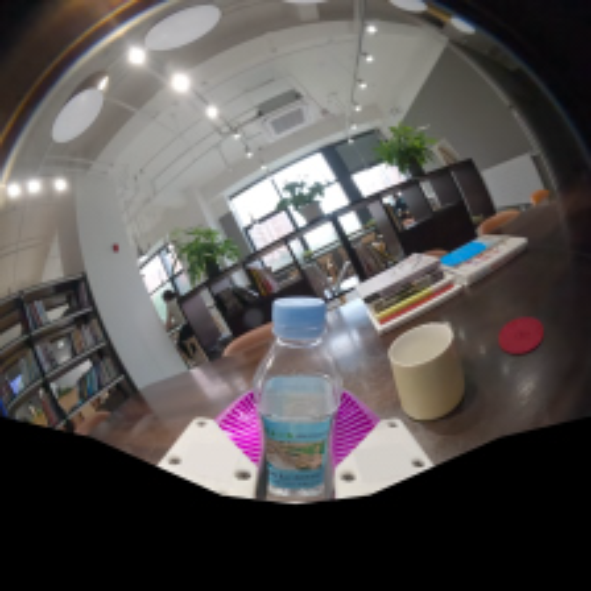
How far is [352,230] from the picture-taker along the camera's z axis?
5501 mm

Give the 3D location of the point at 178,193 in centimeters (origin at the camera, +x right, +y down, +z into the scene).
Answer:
(-311.4, -265.5, 507.8)

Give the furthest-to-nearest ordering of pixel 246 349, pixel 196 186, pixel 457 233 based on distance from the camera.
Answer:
pixel 196 186 > pixel 457 233 > pixel 246 349

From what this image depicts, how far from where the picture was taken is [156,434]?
474 millimetres

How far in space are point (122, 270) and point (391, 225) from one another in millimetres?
3249

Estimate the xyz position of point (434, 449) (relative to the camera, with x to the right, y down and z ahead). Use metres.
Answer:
(0.144, 0.162, 0.163)

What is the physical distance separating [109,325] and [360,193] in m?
6.113

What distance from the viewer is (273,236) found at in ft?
19.993

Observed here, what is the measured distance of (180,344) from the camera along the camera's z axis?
320.1 cm

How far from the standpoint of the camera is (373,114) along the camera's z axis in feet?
14.897

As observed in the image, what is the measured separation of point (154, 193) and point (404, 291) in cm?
569.4

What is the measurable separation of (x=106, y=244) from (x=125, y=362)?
166.0cm

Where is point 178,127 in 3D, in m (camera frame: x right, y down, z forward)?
(-2.003, -2.825, 2.703)

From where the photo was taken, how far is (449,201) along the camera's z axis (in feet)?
5.185

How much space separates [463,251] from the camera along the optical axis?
0.583 meters

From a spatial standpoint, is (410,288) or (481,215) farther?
(481,215)

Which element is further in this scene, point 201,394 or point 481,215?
point 481,215

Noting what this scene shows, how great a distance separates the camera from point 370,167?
5.350m

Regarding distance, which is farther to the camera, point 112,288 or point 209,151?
point 209,151

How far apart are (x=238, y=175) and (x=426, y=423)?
6.432m

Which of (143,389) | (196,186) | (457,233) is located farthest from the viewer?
(196,186)

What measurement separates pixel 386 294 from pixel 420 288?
0.295 ft

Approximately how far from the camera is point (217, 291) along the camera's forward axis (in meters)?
1.926
